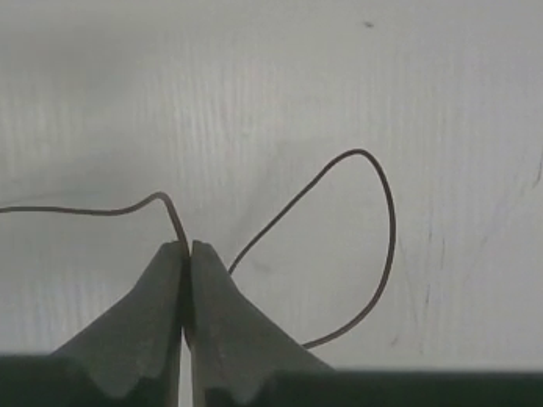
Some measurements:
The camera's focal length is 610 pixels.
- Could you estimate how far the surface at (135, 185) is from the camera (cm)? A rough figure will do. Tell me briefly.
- From the lens, the surface at (135, 185) is about 26 cm away.
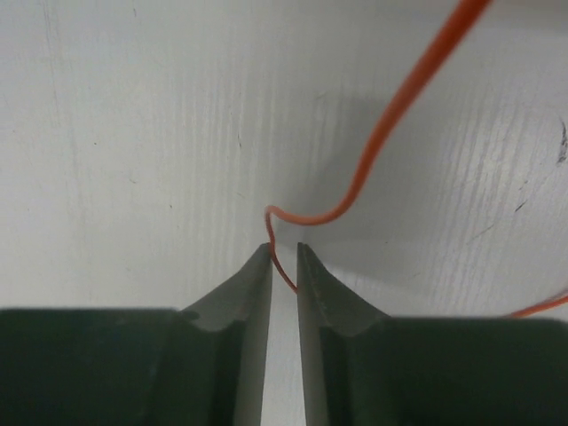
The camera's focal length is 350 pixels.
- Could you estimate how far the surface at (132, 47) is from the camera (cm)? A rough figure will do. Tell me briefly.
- From the lens, the surface at (132, 47) is about 17 cm away.
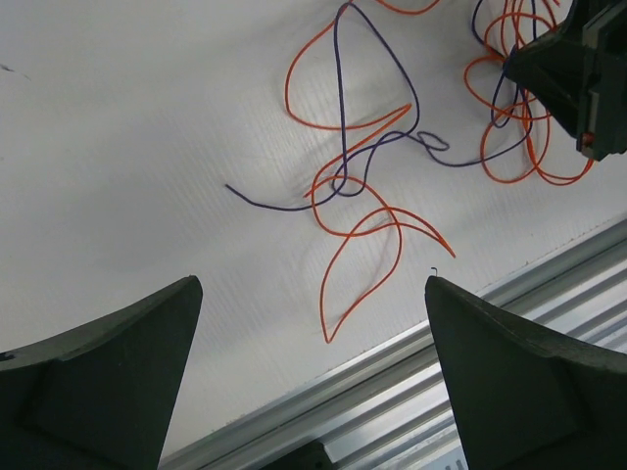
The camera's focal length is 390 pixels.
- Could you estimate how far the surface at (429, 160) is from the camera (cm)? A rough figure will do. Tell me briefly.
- From the lens, the surface at (429, 160) is about 27 cm away.
